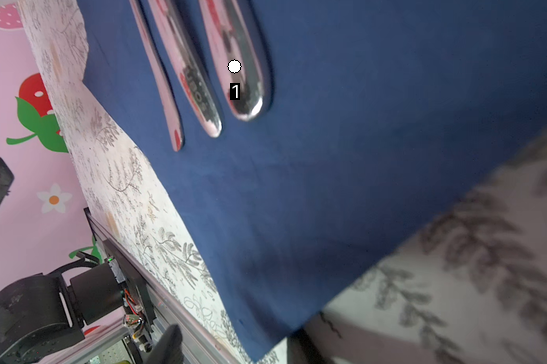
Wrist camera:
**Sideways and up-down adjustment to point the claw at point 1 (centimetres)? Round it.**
0 cm to the right, then 8 cm up

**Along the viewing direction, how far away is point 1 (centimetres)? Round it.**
about 7 cm

